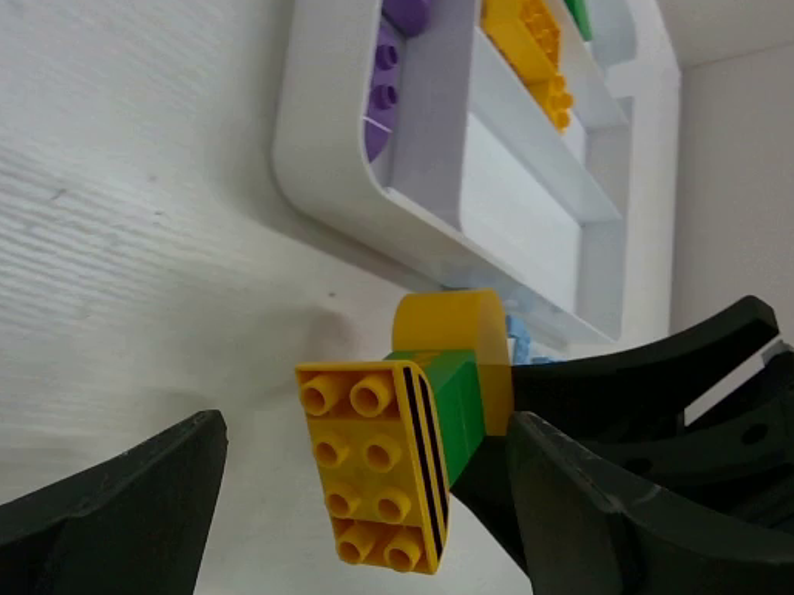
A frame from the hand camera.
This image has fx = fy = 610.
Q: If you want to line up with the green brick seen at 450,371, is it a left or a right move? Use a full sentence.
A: The lateral correction needed for the green brick seen at 450,371 is to the right.
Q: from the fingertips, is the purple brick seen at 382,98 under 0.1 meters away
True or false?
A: False.
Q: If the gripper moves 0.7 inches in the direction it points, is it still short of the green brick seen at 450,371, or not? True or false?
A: True.
